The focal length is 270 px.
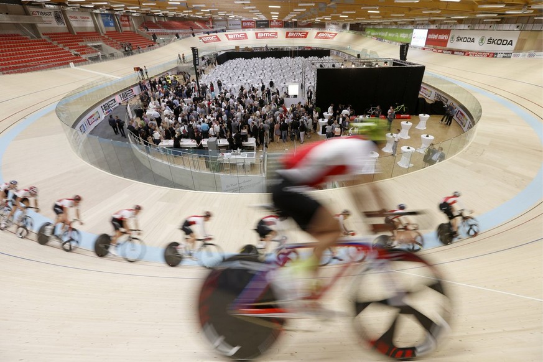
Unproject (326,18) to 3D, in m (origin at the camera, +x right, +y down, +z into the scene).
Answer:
(5.99, -17.52, 28.98)

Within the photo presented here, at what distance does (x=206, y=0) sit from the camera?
46.7 feet

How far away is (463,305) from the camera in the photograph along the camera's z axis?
278 centimetres

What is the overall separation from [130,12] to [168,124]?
33.2 m

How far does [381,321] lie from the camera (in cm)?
207

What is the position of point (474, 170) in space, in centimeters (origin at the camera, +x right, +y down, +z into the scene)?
(534, -29, 704)

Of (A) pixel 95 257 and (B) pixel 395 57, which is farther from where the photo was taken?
(B) pixel 395 57

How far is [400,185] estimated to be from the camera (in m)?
6.66

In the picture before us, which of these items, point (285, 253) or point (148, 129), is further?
point (148, 129)

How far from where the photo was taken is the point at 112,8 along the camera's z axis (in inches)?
984

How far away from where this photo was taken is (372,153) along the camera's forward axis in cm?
204

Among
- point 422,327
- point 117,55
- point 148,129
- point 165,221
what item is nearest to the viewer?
point 422,327

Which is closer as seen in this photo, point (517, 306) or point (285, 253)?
point (285, 253)

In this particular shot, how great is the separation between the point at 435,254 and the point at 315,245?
11.9ft

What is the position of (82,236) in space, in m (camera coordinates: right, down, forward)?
(-3.79, 1.10, 5.37)

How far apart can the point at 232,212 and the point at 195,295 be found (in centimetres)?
411

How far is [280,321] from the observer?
1.99 metres

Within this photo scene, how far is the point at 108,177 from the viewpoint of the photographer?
735 centimetres

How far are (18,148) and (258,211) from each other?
8.54 metres

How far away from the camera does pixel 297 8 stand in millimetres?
16312

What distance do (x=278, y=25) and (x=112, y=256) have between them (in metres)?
59.0

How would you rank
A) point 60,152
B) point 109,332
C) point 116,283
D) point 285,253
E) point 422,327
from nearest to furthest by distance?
1. point 422,327
2. point 285,253
3. point 109,332
4. point 116,283
5. point 60,152

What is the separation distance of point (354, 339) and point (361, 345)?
0.45m
